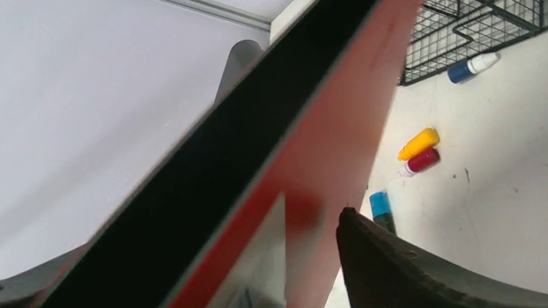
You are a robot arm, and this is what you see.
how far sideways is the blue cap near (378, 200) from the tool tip Probably 18.5 cm to the right.
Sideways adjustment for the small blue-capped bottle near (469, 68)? About 24.9 cm to the right, I think.
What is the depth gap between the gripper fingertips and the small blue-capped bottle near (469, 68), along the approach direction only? 26.8 cm or so.
